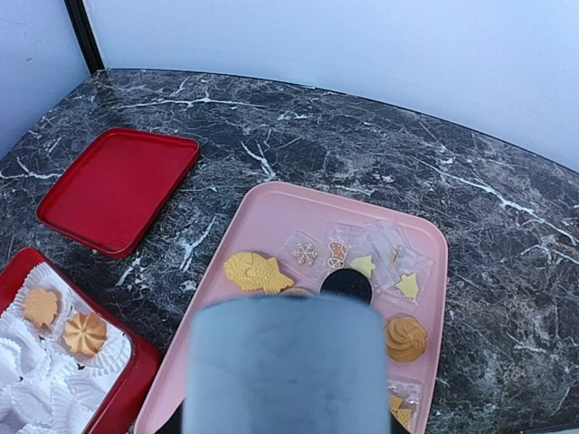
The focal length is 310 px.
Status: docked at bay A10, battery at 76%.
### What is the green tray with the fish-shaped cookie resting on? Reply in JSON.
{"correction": "The tray with the fish-shaped cookie is pink, not green.", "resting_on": "a dark marbled tabletop"}

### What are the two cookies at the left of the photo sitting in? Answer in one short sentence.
They are in a red box with white paper cups.

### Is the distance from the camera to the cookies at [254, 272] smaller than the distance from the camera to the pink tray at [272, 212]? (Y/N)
Y

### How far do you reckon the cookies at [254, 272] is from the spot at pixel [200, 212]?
around 11 centimeters

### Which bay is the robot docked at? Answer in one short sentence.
The robot is docked at bay A10.

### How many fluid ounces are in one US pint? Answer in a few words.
16 fluid ounces

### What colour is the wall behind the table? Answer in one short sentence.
The wall is a pale bluish white.

